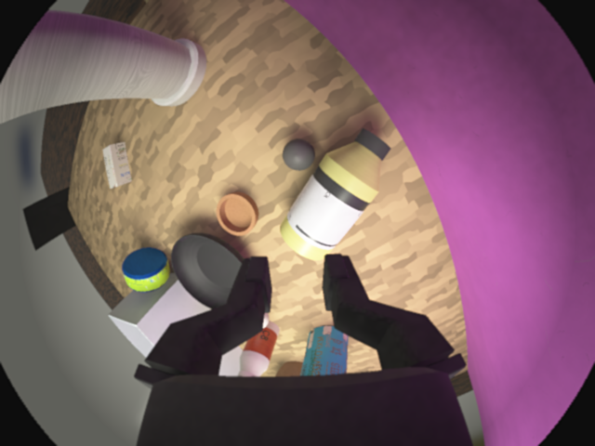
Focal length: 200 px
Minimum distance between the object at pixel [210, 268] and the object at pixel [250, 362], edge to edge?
approximately 5.1 centimeters

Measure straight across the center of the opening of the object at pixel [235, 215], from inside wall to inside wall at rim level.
approximately 4.2 centimeters

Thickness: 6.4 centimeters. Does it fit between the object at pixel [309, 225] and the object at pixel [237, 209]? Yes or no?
no

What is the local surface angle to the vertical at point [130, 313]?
approximately 0 deg

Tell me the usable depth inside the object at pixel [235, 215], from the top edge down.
approximately 1.2 centimeters

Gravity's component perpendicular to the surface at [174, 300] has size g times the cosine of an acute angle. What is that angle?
approximately 90 deg

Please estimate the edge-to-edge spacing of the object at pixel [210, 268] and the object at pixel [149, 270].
approximately 2.2 centimeters

